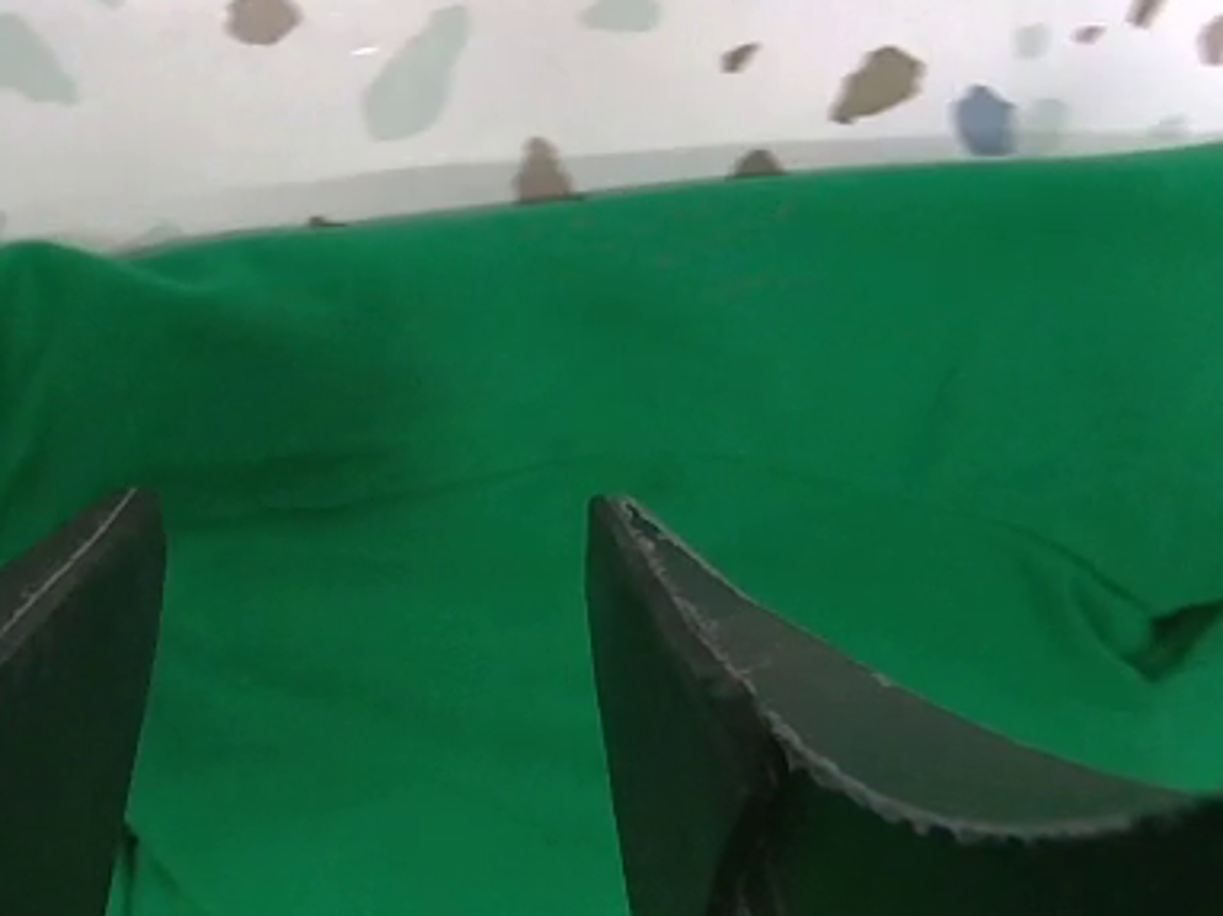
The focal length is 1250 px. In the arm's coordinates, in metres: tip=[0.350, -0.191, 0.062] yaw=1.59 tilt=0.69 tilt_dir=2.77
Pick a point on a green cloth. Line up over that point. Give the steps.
Green cloth: at (988, 416)
Going straight down, the gripper lands at: (308, 436)
Gap right in the image ≈ 0.128 m
Gap up in the image ≈ -0.009 m
Image right, in the arm's axes = (cos(yaw), sin(yaw)) = (cos(1.59), sin(1.59)) = (-0.019, 1.000)
Image up, in the arm's axes = (-sin(yaw), cos(yaw)) = (-1.000, -0.019)
Move = gap right × image right + gap up × image up = 0.128 × (-0.019, 1.000) + (-0.009) × (-1.000, -0.019) = (0.007, 0.128) m
Target = tip + move = (0.350, -0.191) + (0.007, 0.128) = (0.357, -0.063) m
Length of the move = √(0.007² + 0.128²) = 0.128 m
Lined up already (within 0.02 m)? 0.128 ≥ 0.02, so no
